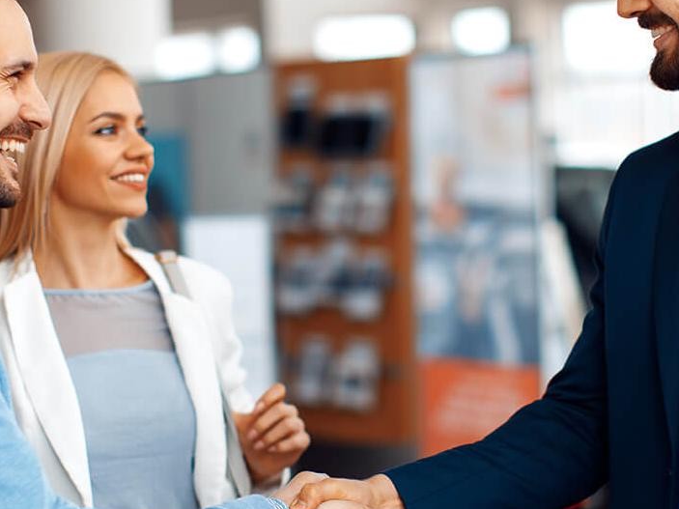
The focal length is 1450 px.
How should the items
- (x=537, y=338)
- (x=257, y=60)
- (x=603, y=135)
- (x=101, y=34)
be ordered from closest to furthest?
1. (x=537, y=338)
2. (x=101, y=34)
3. (x=603, y=135)
4. (x=257, y=60)

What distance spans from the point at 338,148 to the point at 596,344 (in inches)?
202

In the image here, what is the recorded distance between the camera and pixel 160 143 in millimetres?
7764

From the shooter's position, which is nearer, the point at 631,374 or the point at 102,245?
the point at 631,374

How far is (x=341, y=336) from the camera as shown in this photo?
7.46 m

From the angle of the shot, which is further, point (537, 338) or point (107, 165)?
point (537, 338)

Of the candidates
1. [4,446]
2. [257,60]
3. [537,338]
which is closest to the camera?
[4,446]

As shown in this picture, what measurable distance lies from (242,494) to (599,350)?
736 millimetres

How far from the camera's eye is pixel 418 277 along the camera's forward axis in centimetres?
699

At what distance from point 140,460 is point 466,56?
4.40 metres

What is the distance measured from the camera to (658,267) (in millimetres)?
1967

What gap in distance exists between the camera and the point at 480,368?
21.9 feet

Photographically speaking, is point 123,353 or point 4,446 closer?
point 4,446

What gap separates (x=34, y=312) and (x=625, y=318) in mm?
1035

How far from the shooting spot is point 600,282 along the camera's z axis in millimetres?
2125

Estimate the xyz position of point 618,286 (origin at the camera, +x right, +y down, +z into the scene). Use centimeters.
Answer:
(39, 4, 201)

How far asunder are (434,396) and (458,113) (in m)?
1.37

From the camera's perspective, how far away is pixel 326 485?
2.21 meters

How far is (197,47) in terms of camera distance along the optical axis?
1814 centimetres

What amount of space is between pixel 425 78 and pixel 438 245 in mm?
794

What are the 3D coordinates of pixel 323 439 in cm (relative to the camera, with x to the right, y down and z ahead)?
(-9, 99, 768)

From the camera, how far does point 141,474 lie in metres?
2.48

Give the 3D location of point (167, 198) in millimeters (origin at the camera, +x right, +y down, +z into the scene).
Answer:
(-913, -298, 7684)
